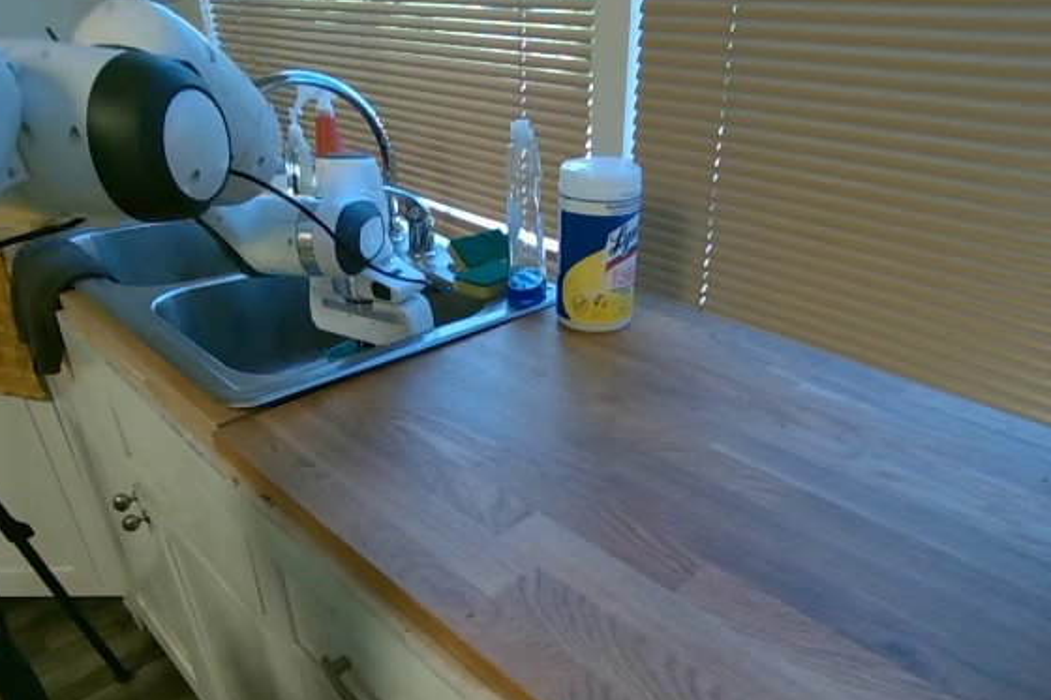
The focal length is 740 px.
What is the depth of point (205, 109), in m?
0.466
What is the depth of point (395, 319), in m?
0.989
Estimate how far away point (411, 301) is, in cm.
96.7
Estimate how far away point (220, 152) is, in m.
0.482
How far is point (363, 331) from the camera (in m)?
1.030
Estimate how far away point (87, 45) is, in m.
0.453
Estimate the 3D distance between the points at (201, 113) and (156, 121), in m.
0.032
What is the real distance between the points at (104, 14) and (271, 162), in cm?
16.0
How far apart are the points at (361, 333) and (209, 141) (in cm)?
56.8
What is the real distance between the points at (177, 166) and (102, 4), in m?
0.176
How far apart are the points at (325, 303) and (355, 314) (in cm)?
5.8
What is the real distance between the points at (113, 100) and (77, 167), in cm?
4.9
